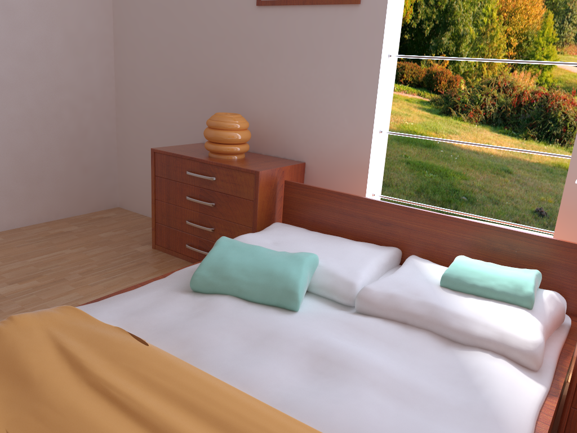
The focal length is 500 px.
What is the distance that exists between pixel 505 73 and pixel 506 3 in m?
0.53

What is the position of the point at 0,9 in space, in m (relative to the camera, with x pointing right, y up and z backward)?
(-1.68, 1.21, -2.92)

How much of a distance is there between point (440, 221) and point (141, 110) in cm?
231

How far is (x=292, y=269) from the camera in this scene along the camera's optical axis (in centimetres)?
180

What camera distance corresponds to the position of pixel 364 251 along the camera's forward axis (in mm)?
2134

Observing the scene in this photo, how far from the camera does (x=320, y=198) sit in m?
2.48

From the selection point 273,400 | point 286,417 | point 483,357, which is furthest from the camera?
point 483,357

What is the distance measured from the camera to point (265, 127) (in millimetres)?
2912

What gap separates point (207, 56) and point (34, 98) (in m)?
1.15

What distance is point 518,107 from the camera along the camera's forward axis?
158 inches

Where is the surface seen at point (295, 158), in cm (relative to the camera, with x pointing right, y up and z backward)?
(4, 33, -283)

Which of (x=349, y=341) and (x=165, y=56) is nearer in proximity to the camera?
(x=349, y=341)

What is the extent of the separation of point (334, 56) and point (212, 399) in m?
1.91

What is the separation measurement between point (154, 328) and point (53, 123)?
2300mm

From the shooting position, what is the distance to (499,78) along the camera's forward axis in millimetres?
4021

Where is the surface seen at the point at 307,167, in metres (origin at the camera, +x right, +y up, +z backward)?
(0.11, 0.27, -2.79)

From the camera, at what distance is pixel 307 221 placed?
8.38 ft

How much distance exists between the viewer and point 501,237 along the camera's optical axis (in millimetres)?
2012

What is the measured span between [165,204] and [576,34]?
3.21 meters

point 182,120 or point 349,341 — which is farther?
point 182,120

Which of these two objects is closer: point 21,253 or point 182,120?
point 21,253

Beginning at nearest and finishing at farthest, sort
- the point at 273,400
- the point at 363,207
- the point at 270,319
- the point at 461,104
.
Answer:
1. the point at 273,400
2. the point at 270,319
3. the point at 363,207
4. the point at 461,104

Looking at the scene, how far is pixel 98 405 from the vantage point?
1164mm
